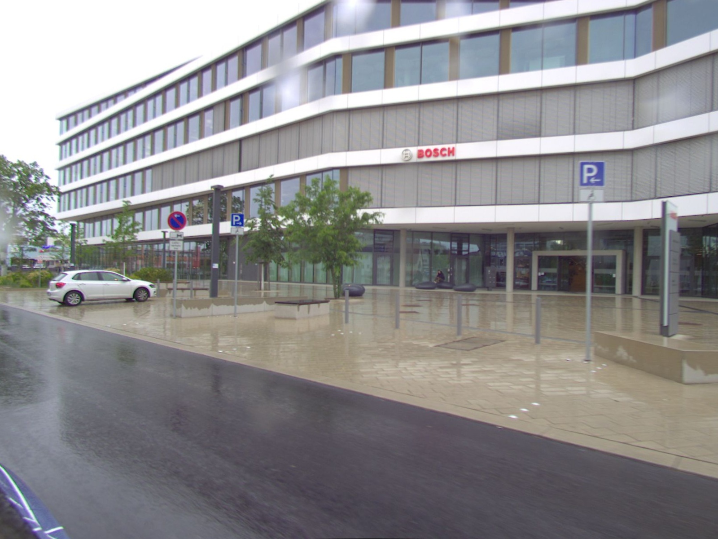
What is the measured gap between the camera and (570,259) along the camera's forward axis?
3503cm

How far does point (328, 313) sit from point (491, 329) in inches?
233

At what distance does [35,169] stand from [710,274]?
218ft

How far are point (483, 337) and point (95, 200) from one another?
71291mm

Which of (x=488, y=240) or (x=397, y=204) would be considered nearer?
(x=397, y=204)

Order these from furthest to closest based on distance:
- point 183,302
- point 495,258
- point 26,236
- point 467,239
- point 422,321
point 26,236 → point 467,239 → point 495,258 → point 183,302 → point 422,321

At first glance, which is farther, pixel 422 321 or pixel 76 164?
pixel 76 164

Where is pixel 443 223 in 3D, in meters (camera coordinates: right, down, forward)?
(5.77, -3.08, 30.45)

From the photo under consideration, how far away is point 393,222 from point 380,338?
22561 mm

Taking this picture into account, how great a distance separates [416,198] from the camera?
1242 inches

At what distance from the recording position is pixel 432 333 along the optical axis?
10.5 meters

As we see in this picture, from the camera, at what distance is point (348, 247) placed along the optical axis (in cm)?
2124

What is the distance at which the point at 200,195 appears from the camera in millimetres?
46409

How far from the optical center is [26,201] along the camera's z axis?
54.9 m

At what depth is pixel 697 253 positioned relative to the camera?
2855cm

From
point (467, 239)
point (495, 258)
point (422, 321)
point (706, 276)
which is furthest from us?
point (467, 239)

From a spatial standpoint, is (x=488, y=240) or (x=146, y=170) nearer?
(x=488, y=240)

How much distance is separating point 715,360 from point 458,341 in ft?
14.9

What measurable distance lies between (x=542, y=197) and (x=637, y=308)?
951cm

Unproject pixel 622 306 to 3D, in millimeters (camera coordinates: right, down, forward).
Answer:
(17752, 2406, 29589)

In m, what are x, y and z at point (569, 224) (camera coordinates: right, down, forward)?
(13.81, -2.84, 28.97)

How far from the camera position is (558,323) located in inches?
496

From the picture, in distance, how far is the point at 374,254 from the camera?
118 feet
